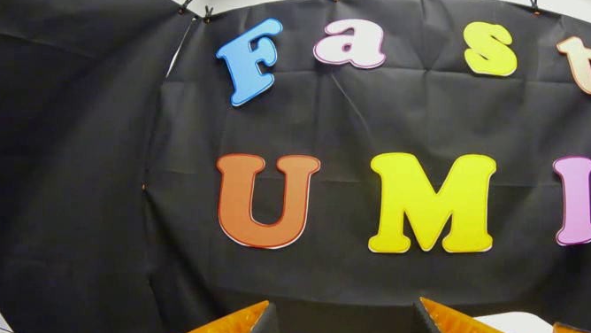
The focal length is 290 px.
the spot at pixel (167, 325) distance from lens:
755 millimeters
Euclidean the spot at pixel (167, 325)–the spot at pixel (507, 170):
1192 millimeters
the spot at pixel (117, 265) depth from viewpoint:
678 millimeters
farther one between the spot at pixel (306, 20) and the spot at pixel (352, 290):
the spot at pixel (306, 20)
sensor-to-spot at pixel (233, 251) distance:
744 millimeters
